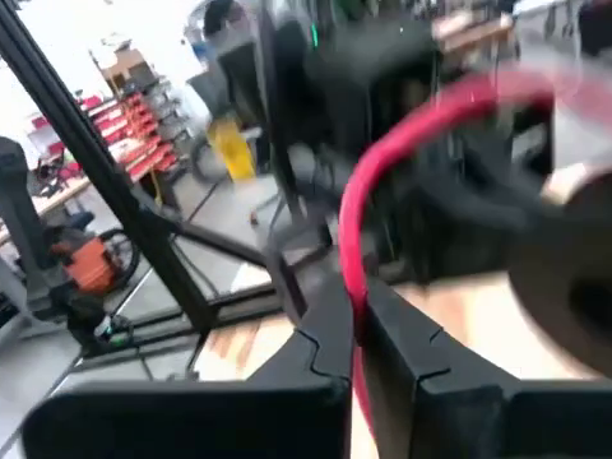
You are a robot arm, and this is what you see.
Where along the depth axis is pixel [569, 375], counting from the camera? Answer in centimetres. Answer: 36.8 cm.
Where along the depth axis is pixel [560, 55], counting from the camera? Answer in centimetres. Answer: 330.8 cm.
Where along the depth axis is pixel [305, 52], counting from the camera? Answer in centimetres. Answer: 22.7 cm.
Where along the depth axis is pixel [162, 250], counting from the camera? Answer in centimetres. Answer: 61.4 cm.
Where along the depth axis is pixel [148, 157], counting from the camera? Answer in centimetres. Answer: 464.4 cm.
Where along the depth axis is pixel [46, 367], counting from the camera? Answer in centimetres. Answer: 261.2 cm.
